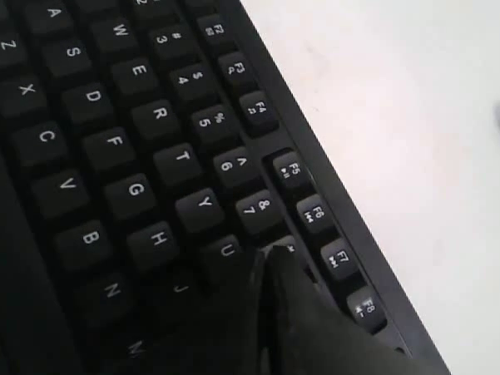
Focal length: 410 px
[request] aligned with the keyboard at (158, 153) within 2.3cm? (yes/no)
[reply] no
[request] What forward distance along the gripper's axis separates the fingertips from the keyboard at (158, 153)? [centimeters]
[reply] about 4cm
